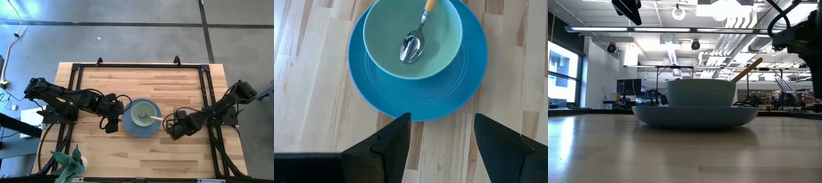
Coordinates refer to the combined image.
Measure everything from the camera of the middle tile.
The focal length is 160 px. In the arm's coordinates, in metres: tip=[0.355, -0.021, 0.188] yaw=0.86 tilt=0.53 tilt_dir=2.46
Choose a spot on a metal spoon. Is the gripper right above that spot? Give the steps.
Metal spoon: pixel (411, 47)
Where the gripper would land: (438, 122)
Offset right in the picture ≈ -0.047 m
Offset up in the picture ≈ 0.126 m
Picture right, in the arm's axes = (cos(yaw), sin(yaw)) = (cos(0.86), sin(0.86)) = (0.652, 0.758)
Picture up, in the arm's axes = (-sin(yaw), cos(yaw)) = (-0.758, 0.652)
Move = offset right · picture right + offset up · picture up = -0.047 · (0.652, 0.758) + 0.126 · (-0.758, 0.652) = (-0.126, 0.047) m
Goal = tip + move = (0.355, -0.021) + (-0.126, 0.047) = (0.229, 0.026) m
Distance to move = √((-0.126)² + 0.047²) = 0.134 m
Lined up (within 0.02 m)? 0.134 ≥ 0.02, so no
